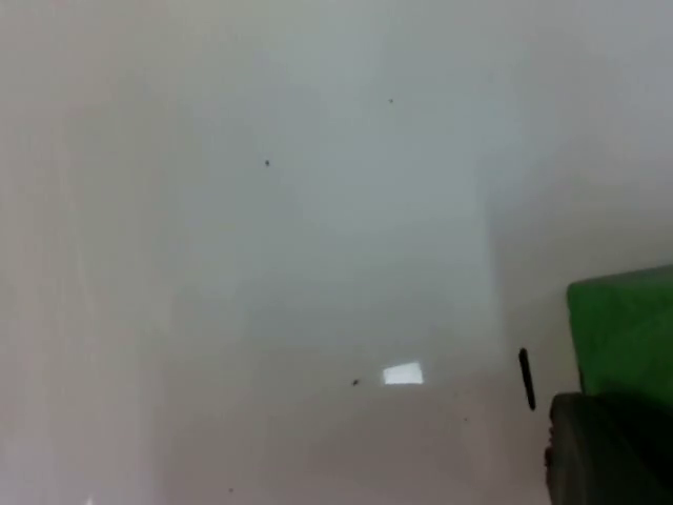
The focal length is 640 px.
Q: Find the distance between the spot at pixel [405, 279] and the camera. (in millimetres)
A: 133 mm.
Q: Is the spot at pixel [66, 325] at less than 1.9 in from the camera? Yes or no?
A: No.
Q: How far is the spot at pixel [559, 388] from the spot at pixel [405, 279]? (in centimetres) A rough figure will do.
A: 4 cm.
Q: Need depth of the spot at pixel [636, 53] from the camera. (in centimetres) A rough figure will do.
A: 15 cm.
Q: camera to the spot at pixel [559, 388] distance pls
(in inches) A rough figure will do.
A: 5 in.
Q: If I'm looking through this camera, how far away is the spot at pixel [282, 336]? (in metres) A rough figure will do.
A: 0.13 m.
